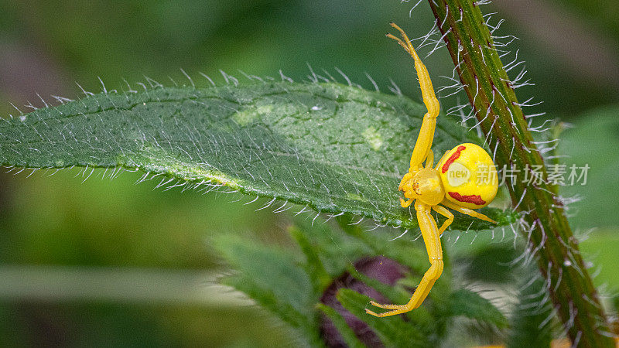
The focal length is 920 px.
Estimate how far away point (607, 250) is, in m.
0.11
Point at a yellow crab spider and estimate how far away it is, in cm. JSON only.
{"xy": [439, 185], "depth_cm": 8.3}
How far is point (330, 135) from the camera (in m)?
0.07
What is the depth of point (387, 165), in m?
0.08
